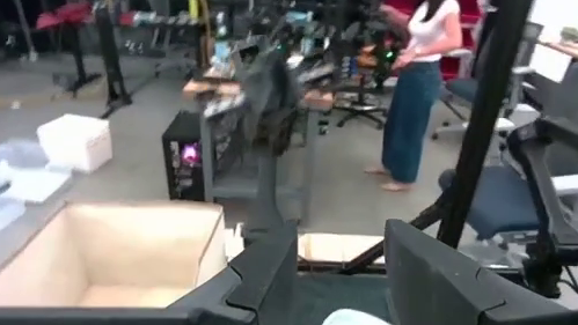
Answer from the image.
Input: Can you see whether the point at (371, 161) or the point at (177, 177) is farther from the camera?
(A) the point at (371, 161)
(B) the point at (177, 177)
Output: (A) the point at (371, 161)
Input: Of the point at (73, 224) and the point at (298, 198), which lies nearer to the camera?
(A) the point at (298, 198)
(B) the point at (73, 224)
Output: (B) the point at (73, 224)
Input: Figure out whether the point at (212, 192) or the point at (569, 238) is nearer the camera.
(A) the point at (212, 192)
(B) the point at (569, 238)
Output: (B) the point at (569, 238)
